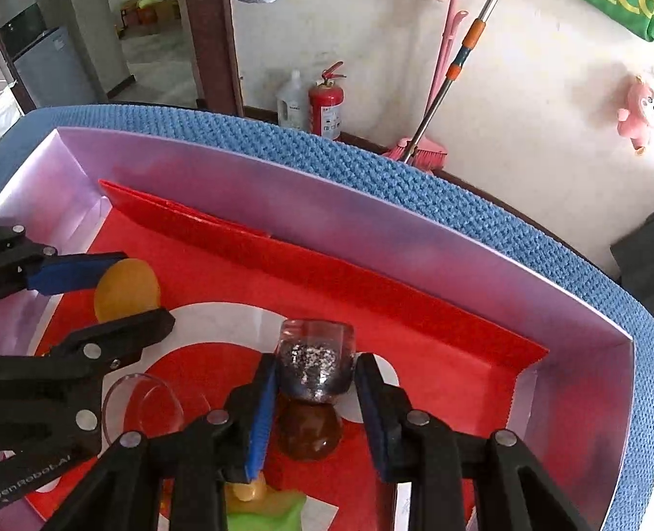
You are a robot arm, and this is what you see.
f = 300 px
The surface at (218, 181) is at a depth of 10.4 centimetres.
From the camera's viewpoint, the farther of the surface at (347, 162) and the ball located at (126, 287) is the surface at (347, 162).
From the lens, the silvery flat bar located at (400, 527) is about 8.6 centimetres away.
From where the picture was taken, the surface at (400, 509) is about 9.0 centimetres away.
Relative to the camera, the surface at (272, 456) sits at a depth of 10.7 centimetres.
Straight-line distance, the ball located at (126, 287) to the silvery flat bar located at (400, 527): 16.4 centimetres.
The depth of the surface at (199, 366) is 12.2 centimetres.
Comparing the surface at (116, 80) with the surface at (200, 62), the nearer to the camera is the surface at (200, 62).
